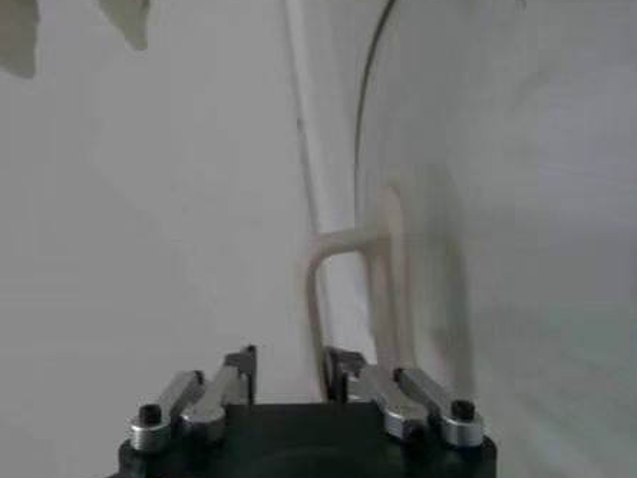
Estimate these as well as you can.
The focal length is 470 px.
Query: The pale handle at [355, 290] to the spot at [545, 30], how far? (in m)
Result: Approximately 0.323 m
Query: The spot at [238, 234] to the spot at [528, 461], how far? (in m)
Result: Approximately 0.421 m
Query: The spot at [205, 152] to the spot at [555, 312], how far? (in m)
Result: Approximately 0.450 m
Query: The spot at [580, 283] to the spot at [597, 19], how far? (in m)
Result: Approximately 0.074 m
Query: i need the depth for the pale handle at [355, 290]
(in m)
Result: Approximately 0.453 m
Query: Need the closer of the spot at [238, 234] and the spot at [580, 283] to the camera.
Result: The spot at [580, 283]
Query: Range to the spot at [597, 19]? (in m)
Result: Approximately 0.134 m
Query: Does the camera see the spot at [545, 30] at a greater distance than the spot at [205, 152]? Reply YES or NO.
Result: NO
